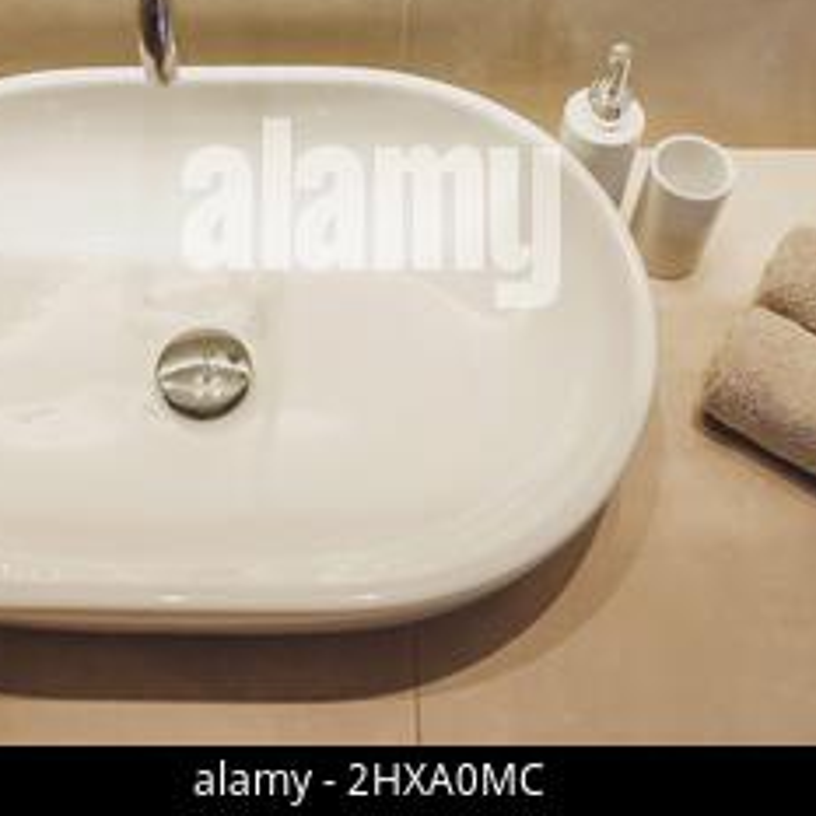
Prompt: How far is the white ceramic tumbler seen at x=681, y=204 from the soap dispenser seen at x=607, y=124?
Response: 7.6 centimetres

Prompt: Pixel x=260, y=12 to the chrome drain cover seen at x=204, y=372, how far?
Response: 27.4 centimetres

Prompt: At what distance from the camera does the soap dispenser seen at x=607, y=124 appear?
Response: 96.7 centimetres

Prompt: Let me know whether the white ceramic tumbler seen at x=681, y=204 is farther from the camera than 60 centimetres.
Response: Yep

